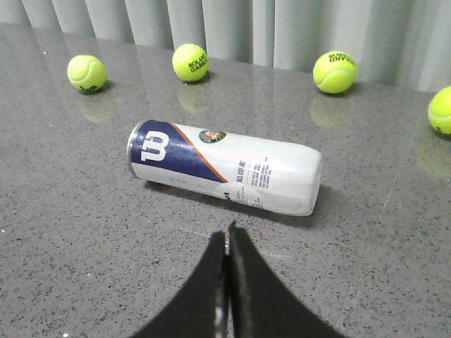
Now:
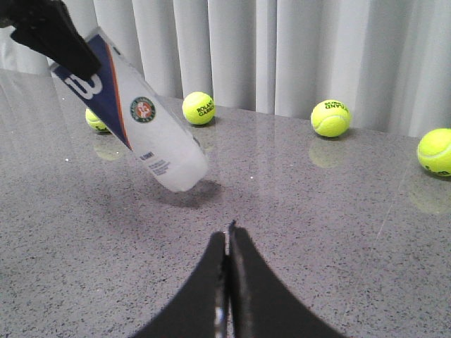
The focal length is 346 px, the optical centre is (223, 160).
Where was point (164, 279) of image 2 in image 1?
[157, 261]
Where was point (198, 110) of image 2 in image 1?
[190, 65]
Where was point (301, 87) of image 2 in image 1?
[303, 37]
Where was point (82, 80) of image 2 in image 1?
moved
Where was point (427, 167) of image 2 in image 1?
[438, 128]
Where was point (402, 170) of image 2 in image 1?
[410, 131]
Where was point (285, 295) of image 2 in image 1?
on the gripper
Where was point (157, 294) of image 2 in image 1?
[150, 278]
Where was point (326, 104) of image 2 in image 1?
[330, 57]
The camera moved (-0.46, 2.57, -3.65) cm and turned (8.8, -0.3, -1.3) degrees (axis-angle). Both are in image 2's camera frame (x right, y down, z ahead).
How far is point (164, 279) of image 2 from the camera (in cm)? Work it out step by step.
Same point in image 1: (157, 261)
Lens distortion: small
Without the rotation = (157, 261) rotated by (-8.8, 0.3, 1.3) degrees = (152, 320)
Shift in y = 320 - 279 = 41 px
Pixels from centre = 320 - 160 = 160 px
Depth = (focal length * move down - pixels from centre * move ahead) / shift = (346 * 2.57 - 160 * (-3.65)) / 41 = (889.22 - (-584)) / 41 = 1473.22 / 41 = 35.9 cm
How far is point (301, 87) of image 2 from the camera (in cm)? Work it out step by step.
Same point in image 1: (303, 37)
Lens distortion: small
Without the rotation = (303, 37) rotated by (-8.8, 0.3, 1.3) degrees = (304, 96)
Shift in y = 96 - 87 = 9 px, too small to triangulate
Depth ~ 71.6 cm
